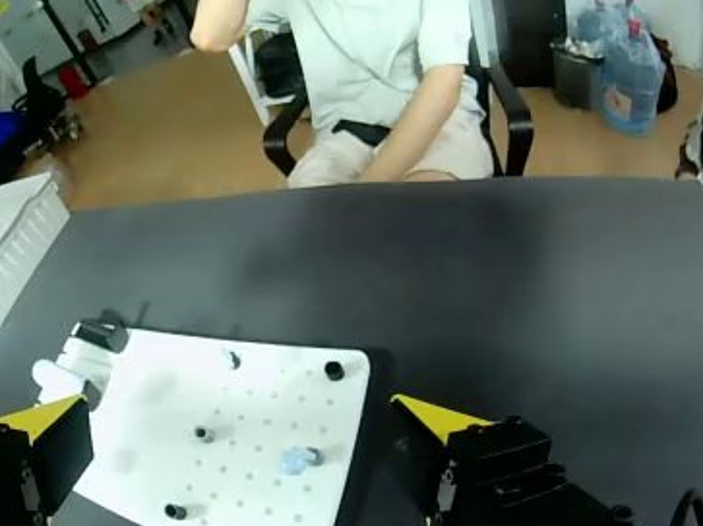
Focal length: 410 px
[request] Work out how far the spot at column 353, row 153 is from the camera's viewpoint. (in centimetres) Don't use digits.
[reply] Seventy-eight centimetres
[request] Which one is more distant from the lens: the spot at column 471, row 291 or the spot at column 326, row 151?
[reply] The spot at column 326, row 151
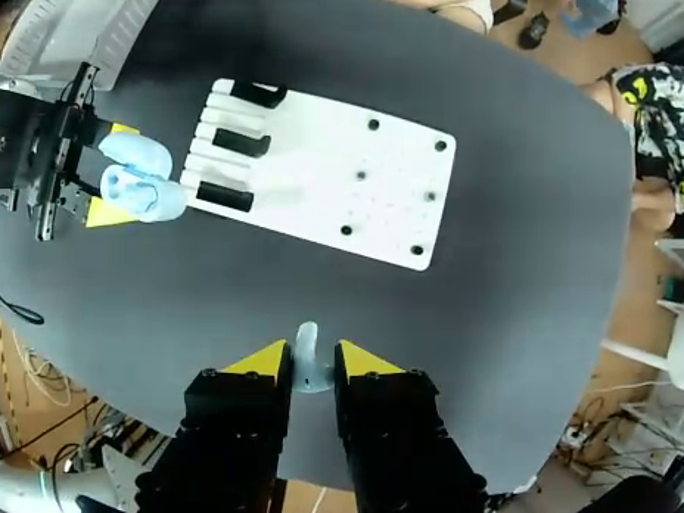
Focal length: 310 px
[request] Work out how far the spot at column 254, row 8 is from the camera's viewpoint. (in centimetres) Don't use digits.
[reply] Thirty-one centimetres
